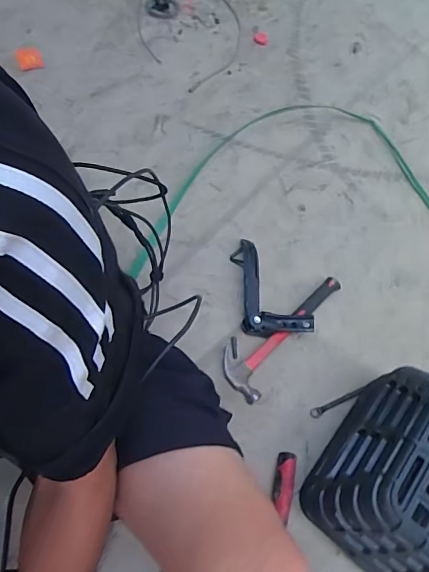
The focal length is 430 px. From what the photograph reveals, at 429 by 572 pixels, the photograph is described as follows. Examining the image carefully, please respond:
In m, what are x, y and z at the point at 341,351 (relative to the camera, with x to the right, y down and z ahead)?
(0.229, 0.119, 0.772)

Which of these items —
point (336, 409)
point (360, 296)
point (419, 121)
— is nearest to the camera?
point (336, 409)

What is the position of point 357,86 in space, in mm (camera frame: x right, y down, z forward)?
(344, -480, 1049)

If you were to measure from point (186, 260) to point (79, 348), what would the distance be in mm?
579

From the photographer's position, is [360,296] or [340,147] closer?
[360,296]

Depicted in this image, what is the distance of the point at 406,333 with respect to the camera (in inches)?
31.12

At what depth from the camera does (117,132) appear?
0.93 m

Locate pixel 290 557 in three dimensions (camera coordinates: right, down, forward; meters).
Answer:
(0.058, 0.205, 0.323)

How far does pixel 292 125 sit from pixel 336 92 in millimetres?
159

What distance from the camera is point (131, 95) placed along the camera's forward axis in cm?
96.6

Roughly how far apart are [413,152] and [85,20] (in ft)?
2.73

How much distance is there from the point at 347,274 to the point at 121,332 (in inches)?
23.72

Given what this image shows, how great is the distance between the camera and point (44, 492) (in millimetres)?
366

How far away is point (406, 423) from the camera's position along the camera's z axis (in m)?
0.53

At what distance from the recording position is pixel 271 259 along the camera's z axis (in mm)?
834

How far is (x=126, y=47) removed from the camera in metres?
1.02

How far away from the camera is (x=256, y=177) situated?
2.989 feet

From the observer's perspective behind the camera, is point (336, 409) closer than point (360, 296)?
Yes

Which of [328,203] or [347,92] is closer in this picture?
[328,203]

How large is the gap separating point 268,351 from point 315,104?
23.38 inches

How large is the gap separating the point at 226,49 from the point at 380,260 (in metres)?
0.63

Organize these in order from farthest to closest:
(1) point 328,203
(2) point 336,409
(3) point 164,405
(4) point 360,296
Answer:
(1) point 328,203 > (4) point 360,296 > (2) point 336,409 > (3) point 164,405

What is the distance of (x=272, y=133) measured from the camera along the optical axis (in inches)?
37.56
